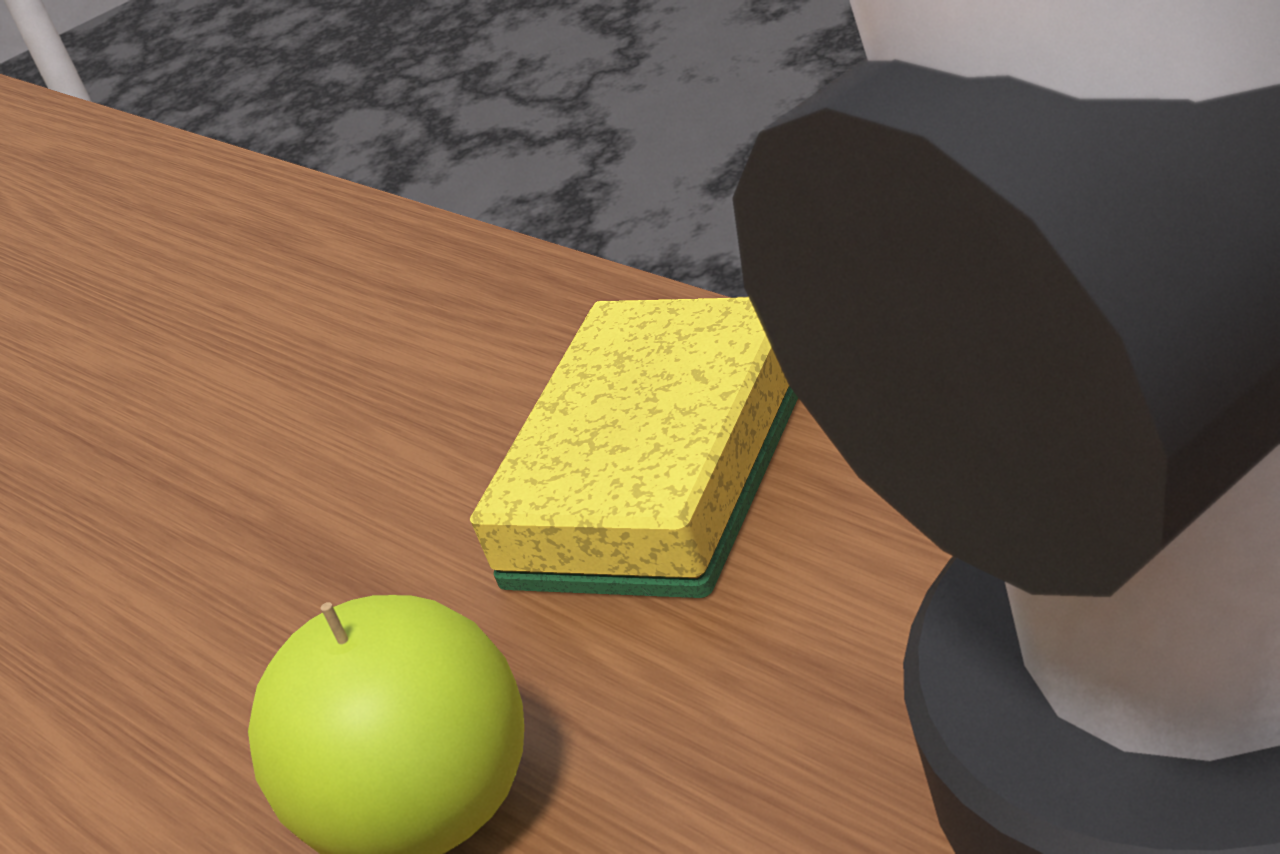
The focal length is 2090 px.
What distance is there between pixel <1073, 712> and the sponge at <639, 453>? [inches] Answer: 6.2 inches
Let me know the depth of the sponge at <639, 453>. [inches] Answer: 20.6 inches
Of pixel <1073, 712> and pixel <785, 81>, which has the smaller depth? Answer: pixel <1073, 712>
Need depth of pixel <466, 73> from the camera. [inches] Answer: 113.5 inches
What distance separates pixel <978, 711> from the camera? [inches] Answer: 16.2 inches
Find the depth of pixel <1168, 678>. [inches] Answer: 14.8 inches
distance from camera to pixel <1181, 114>? [inches] Answer: 12.0 inches
Give me the range from the camera to pixel <207, 564>. [inches] Answer: 22.9 inches
